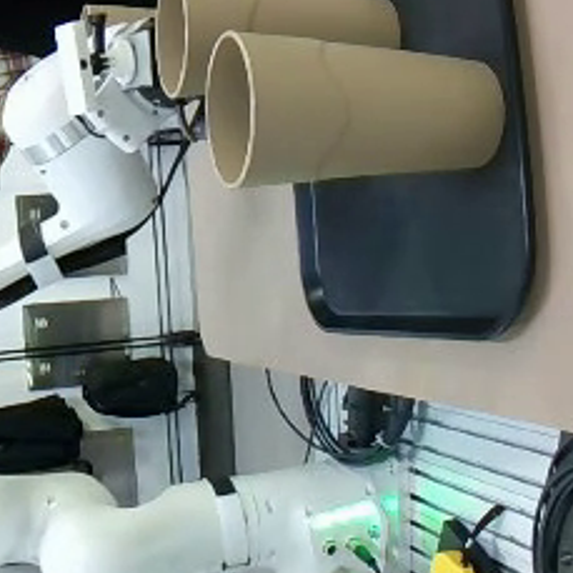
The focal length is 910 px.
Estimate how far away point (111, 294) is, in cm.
446.8
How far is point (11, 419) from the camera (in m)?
3.984
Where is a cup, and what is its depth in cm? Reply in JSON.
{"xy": [306, 108], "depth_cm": 44.3}
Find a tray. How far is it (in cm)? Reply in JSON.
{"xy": [406, 256], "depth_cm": 63.0}
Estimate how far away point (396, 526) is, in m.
0.988
